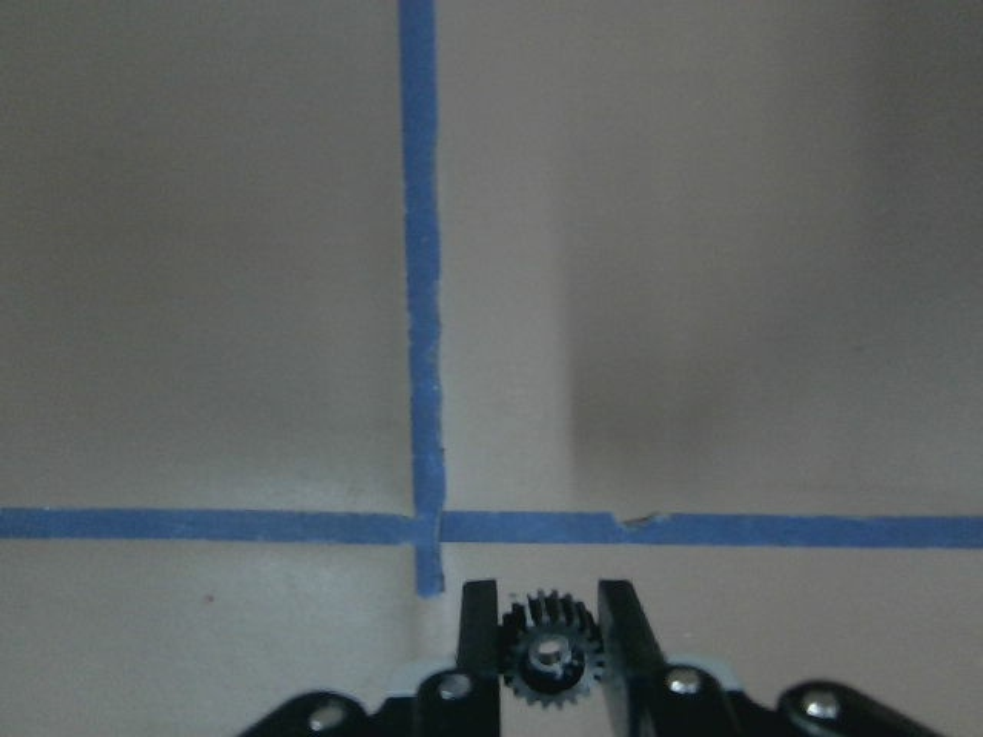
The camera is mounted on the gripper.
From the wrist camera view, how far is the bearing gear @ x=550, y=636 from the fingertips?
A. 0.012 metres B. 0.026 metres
B. 0.026 metres
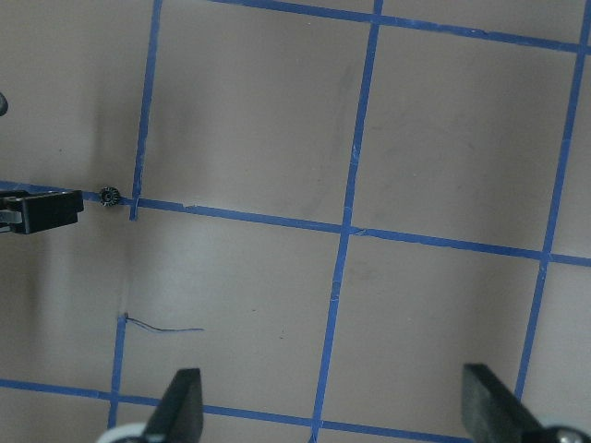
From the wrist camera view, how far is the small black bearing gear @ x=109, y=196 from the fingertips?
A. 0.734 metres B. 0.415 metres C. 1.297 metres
B. 0.415 metres
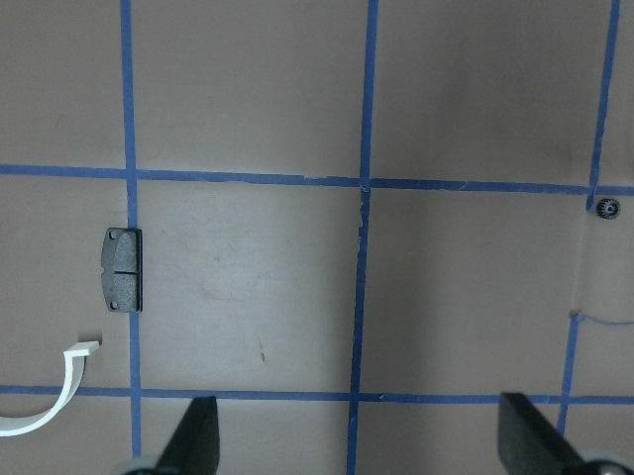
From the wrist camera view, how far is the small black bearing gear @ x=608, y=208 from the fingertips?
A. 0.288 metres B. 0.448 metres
B. 0.448 metres
